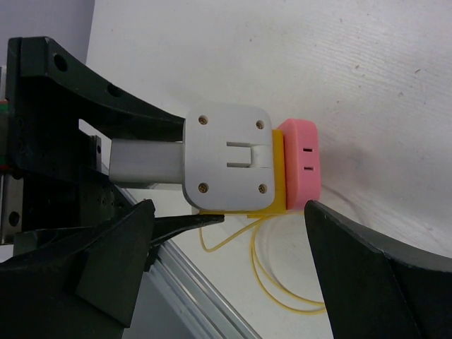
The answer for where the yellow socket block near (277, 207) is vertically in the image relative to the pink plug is down.
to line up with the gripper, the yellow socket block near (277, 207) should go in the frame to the left.
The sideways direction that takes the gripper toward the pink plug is right.
